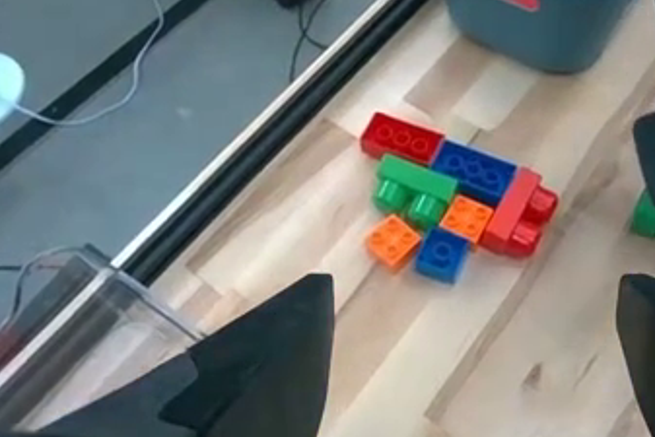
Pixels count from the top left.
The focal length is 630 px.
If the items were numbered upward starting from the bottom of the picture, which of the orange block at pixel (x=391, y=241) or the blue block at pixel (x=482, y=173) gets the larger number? The blue block.
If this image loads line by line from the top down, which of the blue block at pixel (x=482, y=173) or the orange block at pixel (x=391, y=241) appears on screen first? The blue block.
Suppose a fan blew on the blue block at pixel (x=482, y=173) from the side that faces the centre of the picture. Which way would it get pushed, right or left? Right.
